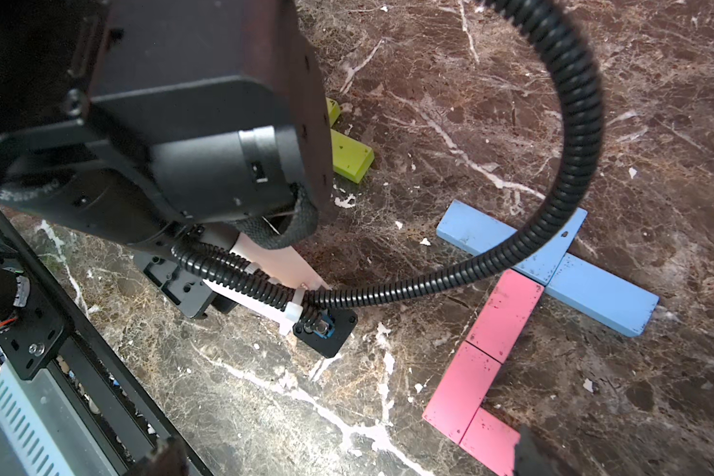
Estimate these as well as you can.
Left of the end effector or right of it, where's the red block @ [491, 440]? right
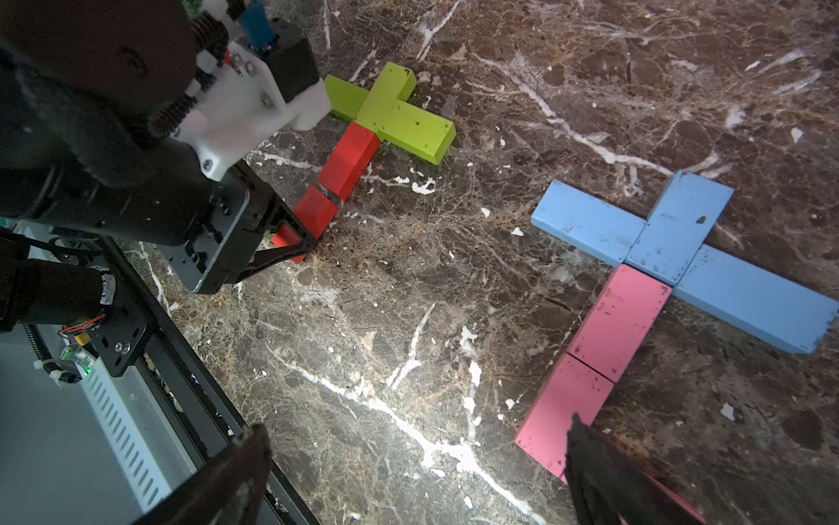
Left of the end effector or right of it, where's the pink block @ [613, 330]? right
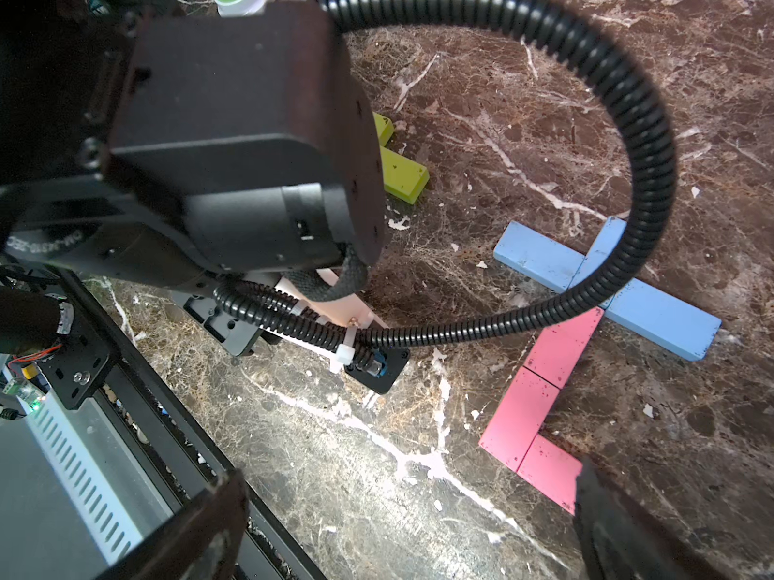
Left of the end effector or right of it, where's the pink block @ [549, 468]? right
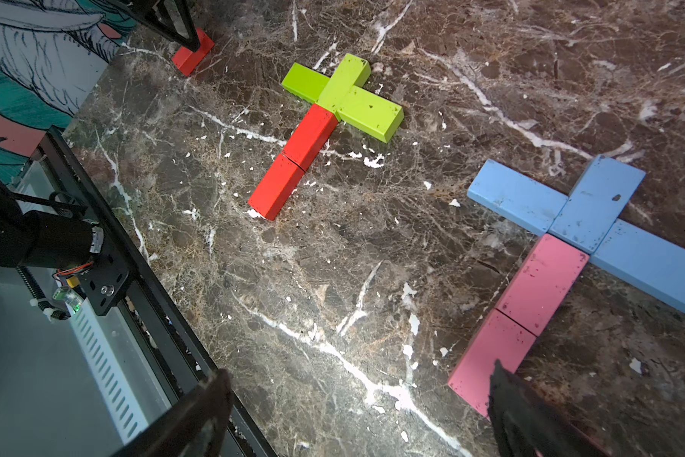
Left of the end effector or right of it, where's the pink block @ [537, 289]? right
